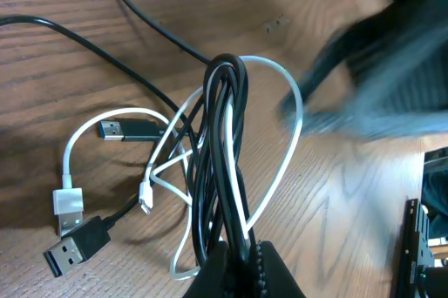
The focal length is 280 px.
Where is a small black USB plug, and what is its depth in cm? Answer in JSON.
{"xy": [84, 240], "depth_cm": 15.3}
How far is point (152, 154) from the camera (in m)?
0.21
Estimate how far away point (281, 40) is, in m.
0.41
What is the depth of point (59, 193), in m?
0.15
